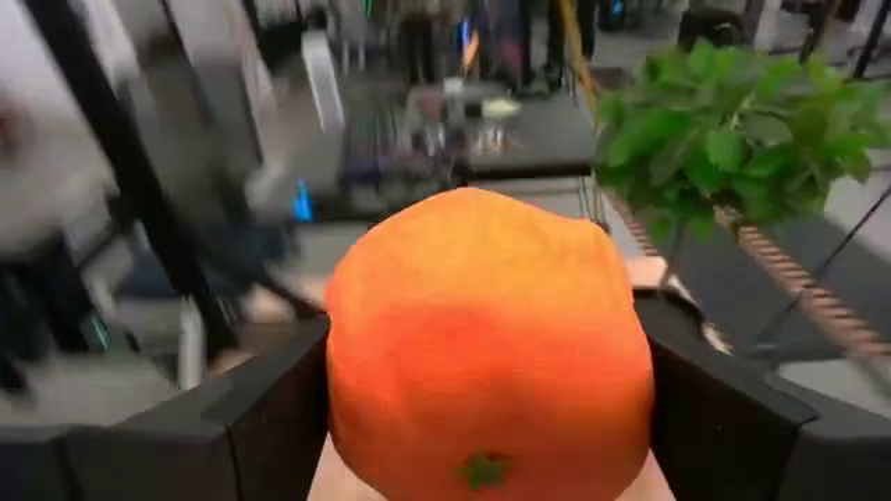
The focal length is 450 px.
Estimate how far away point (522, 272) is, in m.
0.08
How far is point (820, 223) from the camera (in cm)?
237.1
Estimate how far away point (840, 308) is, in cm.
185.2
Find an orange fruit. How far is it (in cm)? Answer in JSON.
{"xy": [490, 369], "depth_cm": 7.8}
